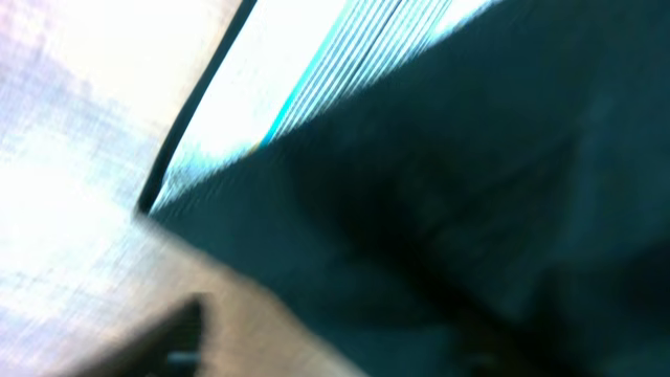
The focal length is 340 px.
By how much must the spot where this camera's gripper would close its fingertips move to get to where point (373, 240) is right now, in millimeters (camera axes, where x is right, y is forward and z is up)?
(14, 18, 17)

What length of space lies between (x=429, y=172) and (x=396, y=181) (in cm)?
1.1

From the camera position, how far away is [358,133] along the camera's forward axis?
101mm

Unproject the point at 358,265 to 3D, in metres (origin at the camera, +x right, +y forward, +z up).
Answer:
(0.008, 0.116, -0.026)

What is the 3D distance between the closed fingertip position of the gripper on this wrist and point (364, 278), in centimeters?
2.6

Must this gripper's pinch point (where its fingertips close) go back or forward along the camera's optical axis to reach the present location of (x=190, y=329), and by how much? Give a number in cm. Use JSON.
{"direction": "back", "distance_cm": 1.9}

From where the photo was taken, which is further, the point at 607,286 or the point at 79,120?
the point at 607,286

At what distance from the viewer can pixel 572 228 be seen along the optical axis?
0.387ft

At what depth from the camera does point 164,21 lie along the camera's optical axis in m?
0.089

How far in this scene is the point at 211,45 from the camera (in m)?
0.092

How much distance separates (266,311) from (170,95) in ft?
0.255

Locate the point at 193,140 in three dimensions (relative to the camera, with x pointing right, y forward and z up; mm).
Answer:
(-42, 99, 14)

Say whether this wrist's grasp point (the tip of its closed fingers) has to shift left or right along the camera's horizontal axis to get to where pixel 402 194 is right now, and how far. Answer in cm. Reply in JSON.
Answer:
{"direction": "right", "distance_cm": 2.2}

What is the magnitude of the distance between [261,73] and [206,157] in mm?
29

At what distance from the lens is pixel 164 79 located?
93 mm

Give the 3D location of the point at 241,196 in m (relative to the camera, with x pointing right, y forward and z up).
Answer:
(-0.029, 0.103, -0.002)

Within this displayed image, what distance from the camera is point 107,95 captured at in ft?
0.304

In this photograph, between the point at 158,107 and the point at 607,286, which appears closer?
the point at 158,107

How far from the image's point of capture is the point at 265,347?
12.6 centimetres

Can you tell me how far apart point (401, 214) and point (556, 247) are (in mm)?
59

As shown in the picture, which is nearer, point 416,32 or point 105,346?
point 416,32

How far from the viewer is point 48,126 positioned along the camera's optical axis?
0.307 ft

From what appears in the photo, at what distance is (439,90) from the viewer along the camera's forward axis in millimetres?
98

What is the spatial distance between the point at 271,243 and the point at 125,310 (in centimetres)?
5.7

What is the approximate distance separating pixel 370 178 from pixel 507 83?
0.049 m
